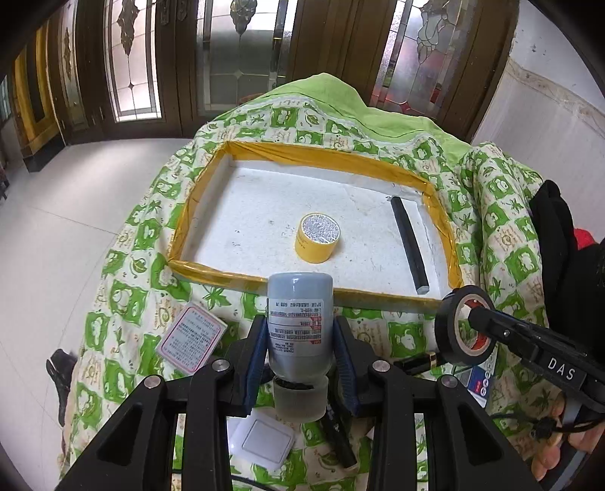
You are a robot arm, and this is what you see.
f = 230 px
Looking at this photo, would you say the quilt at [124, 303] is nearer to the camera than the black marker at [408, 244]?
Yep.
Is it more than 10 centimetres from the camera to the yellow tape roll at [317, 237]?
Yep.
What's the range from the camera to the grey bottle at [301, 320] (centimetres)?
10.2 centimetres or so.
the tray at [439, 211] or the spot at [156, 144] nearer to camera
The tray at [439, 211] is the nearer one.
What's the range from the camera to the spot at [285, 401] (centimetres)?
Depth: 10.3 centimetres.
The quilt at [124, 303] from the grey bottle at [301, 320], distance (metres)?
Roughly 0.169 metres in a straight line.
